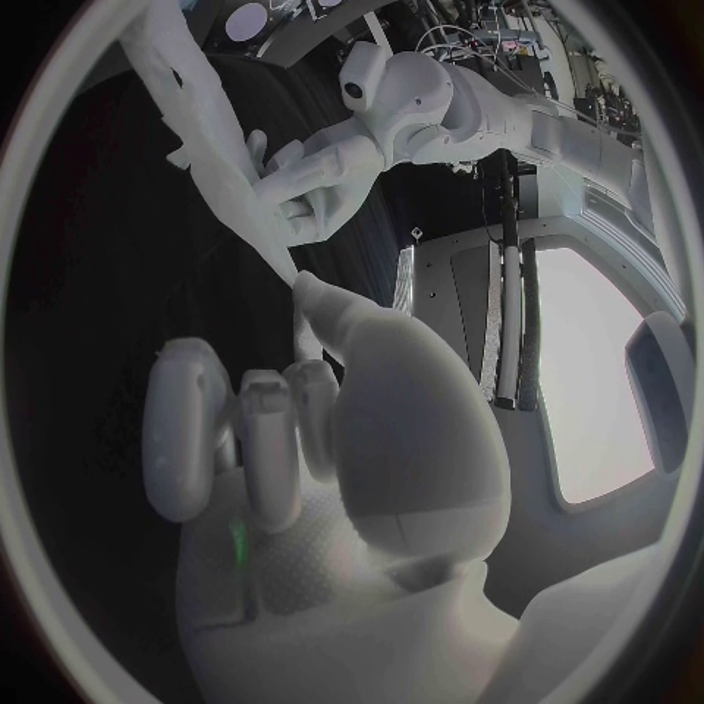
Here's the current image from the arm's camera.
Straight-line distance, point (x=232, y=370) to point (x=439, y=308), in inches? Straight line: 65.3 in.
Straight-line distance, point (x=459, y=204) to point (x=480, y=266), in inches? Straight line: 30.2 in.
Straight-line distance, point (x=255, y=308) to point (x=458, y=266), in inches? Straight line: 78.9 in.
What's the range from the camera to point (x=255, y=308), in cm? 61.7 cm, roughly.
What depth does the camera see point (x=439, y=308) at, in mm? It's about 1652 mm away.
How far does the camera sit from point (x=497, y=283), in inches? Point (x=497, y=283) sits about 16.2 in away.
